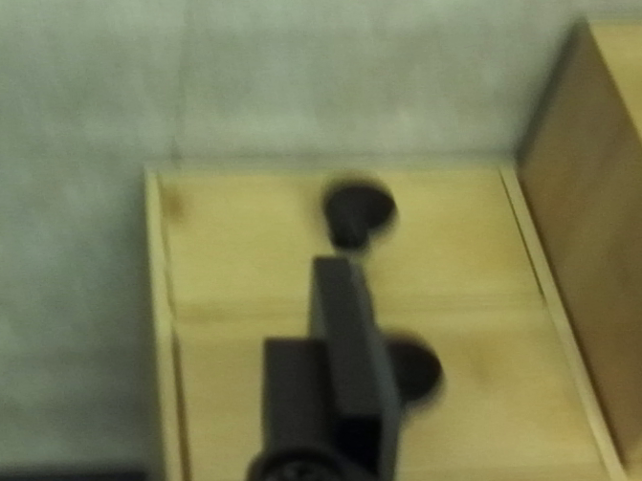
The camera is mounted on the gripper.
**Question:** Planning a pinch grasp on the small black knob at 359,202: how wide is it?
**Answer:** 2.9 cm

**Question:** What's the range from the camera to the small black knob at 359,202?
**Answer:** 41.2 cm

